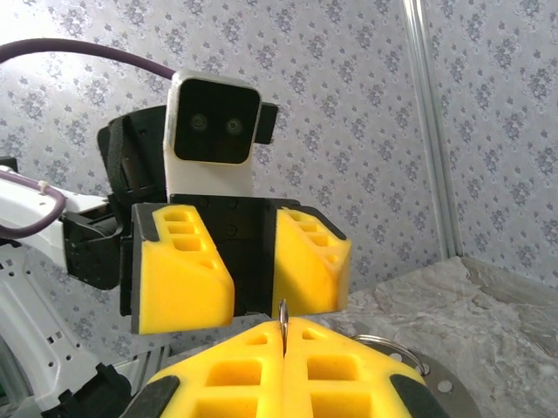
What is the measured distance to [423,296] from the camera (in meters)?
0.690

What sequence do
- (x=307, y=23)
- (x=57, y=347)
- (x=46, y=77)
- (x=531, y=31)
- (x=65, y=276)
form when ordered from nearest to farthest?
(x=57, y=347) < (x=531, y=31) < (x=46, y=77) < (x=65, y=276) < (x=307, y=23)

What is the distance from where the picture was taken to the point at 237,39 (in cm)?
70.4

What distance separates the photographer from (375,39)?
2.522 ft

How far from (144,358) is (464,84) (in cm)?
89.2

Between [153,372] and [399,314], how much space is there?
1.619ft

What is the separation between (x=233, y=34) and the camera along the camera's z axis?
27.62 inches

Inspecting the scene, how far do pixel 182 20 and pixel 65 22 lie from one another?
213mm

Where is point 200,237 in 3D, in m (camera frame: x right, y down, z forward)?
(-0.031, 0.011, 0.132)

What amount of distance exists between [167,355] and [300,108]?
608 mm

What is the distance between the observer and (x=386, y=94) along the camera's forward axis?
792 mm

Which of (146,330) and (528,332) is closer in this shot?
(146,330)

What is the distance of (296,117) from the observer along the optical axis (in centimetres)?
75.3

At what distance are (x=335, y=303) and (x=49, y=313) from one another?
16.99 inches

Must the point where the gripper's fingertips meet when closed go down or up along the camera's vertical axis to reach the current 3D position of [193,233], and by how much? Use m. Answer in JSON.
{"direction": "up", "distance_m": 0.026}

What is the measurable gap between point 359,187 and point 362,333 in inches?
13.38

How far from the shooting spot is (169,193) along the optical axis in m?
0.186

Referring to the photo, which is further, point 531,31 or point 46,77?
point 46,77

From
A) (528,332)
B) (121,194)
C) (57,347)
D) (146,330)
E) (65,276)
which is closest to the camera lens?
(146,330)

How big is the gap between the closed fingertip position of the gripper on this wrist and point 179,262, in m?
0.044

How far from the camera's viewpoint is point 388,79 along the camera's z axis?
0.788 metres

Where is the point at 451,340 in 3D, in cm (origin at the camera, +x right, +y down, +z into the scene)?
(27.5, 21.1, 54.2)

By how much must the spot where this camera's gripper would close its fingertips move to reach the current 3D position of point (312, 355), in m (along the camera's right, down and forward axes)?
(0.006, -0.005, -0.022)

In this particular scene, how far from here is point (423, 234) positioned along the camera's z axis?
2.838 feet

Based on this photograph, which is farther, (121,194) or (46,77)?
(46,77)

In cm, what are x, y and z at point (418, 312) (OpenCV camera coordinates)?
(26.1, 19.5, 64.1)

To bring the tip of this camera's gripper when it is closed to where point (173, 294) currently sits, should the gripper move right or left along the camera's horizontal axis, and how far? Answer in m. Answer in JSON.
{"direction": "left", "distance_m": 0.037}
